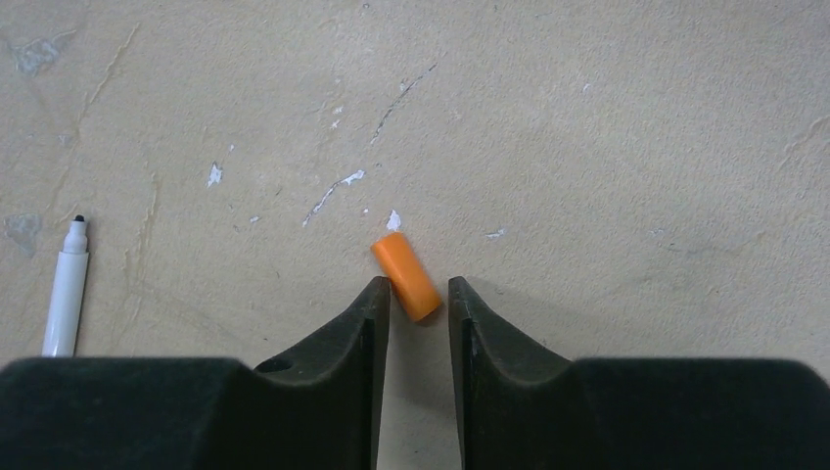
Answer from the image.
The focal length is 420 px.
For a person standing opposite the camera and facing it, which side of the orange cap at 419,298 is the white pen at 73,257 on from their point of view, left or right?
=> Right.
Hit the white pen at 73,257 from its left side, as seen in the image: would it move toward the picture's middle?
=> Yes.
